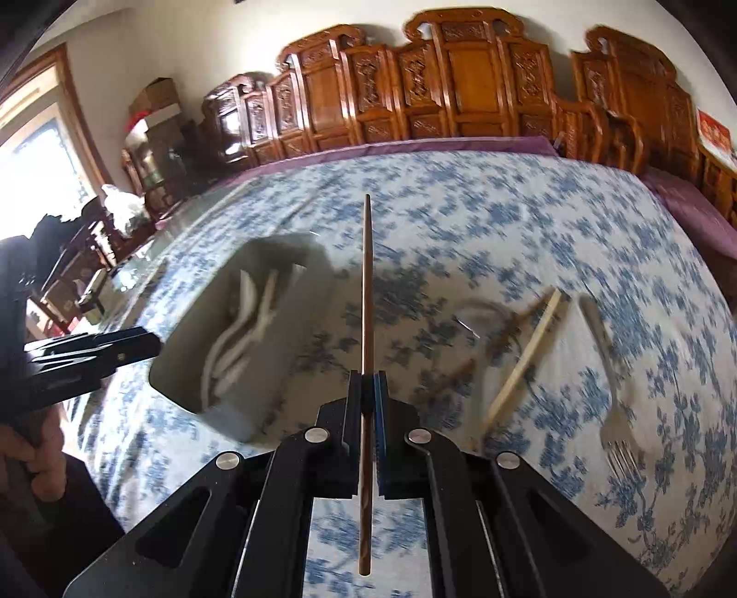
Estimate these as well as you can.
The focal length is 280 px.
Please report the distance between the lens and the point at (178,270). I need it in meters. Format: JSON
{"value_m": 0.450}
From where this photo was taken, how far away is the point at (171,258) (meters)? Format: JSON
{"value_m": 0.508}
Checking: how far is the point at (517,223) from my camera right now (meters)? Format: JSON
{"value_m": 0.304}
